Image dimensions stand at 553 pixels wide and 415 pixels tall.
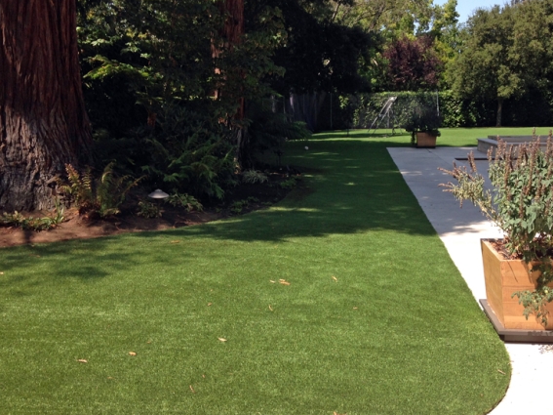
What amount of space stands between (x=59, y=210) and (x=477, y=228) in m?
5.63

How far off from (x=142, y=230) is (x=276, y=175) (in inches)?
245

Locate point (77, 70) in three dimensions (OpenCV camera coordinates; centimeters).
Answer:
(-275, -189, 913)

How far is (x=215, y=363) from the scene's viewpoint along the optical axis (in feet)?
14.2

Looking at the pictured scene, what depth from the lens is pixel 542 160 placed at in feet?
15.8

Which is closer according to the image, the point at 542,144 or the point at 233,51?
the point at 233,51

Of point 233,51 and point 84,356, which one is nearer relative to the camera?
point 84,356

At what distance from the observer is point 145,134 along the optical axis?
10.9 metres

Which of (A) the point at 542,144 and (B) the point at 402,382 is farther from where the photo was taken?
(A) the point at 542,144

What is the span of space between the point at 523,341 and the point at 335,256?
263 cm

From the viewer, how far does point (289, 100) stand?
93.8ft

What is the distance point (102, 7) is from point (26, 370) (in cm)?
1160

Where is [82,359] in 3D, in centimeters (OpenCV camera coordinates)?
(-128, 100, 433)

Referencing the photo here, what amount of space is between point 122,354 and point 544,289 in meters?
2.99

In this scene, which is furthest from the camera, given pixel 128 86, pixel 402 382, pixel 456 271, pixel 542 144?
pixel 542 144

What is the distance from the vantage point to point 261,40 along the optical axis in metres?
11.7

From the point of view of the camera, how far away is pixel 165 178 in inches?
378

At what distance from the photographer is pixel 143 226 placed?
8.41 meters

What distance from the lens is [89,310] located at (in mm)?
5181

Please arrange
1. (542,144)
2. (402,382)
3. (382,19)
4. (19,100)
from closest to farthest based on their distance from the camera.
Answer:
(402,382) → (19,100) → (542,144) → (382,19)

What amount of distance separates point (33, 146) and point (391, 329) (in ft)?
18.0

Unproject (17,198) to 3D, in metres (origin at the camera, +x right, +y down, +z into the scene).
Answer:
(-3.23, -0.11, 8.23)

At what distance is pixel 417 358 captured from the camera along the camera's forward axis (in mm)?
4443
